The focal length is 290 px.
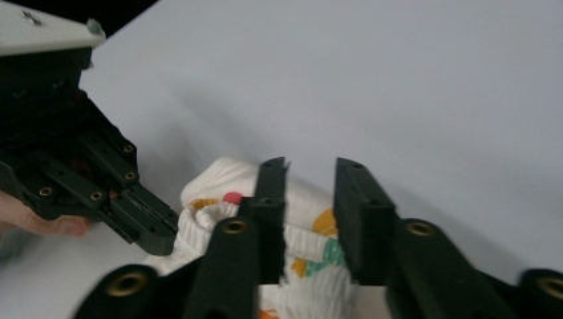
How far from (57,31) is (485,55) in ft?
0.884

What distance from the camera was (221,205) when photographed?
0.160 metres

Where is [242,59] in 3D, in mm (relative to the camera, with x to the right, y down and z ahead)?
(-41, -105, 303)

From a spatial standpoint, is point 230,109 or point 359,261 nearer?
point 359,261

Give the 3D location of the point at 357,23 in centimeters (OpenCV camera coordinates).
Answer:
(7.3, -12.9, 27.3)

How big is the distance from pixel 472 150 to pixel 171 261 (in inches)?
7.30

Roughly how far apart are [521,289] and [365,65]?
0.209 meters

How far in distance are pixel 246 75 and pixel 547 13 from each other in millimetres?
238

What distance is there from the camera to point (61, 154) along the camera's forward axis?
173mm

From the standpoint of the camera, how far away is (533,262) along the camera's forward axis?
13.1 cm

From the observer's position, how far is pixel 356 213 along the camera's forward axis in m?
0.078

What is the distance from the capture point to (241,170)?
174 millimetres

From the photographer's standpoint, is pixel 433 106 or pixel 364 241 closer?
pixel 364 241

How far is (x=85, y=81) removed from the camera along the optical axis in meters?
0.410

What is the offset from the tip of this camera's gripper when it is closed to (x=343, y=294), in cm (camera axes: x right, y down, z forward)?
(1.8, 5.2, 1.3)

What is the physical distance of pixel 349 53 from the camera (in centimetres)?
25.2

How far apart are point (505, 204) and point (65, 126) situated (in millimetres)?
251

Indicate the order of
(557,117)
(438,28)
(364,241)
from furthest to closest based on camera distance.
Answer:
1. (438,28)
2. (557,117)
3. (364,241)

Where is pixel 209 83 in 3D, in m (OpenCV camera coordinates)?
(-0.074, -0.079, 0.298)

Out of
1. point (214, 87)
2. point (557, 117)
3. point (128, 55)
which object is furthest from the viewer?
point (128, 55)

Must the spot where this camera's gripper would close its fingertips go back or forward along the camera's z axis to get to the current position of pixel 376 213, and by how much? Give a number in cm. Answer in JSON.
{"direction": "back", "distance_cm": 3.9}

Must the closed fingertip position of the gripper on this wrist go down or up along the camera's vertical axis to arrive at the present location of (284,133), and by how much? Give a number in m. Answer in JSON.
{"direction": "up", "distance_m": 0.027}

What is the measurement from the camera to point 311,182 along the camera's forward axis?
19.3 cm

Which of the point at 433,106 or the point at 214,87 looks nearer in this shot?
the point at 433,106

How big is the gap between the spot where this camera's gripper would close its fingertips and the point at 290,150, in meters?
0.103

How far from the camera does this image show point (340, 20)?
0.284 metres

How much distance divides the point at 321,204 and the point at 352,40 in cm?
16.9
